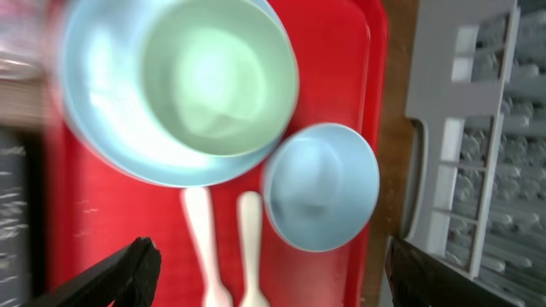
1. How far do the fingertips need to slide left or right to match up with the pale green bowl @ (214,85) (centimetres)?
5.3 centimetres left
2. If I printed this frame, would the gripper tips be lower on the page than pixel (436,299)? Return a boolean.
False
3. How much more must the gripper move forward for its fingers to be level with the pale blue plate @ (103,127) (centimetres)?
13.5 centimetres
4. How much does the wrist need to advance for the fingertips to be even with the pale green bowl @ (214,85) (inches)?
7.1 inches
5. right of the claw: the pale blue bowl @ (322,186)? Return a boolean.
True
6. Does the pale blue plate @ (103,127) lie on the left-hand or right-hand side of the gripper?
Left
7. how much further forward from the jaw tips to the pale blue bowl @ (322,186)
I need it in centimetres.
18.5 centimetres
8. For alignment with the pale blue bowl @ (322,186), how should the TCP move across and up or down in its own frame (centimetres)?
5.3 centimetres right, then 9.1 centimetres down
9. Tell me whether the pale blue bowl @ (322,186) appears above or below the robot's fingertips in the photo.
Above
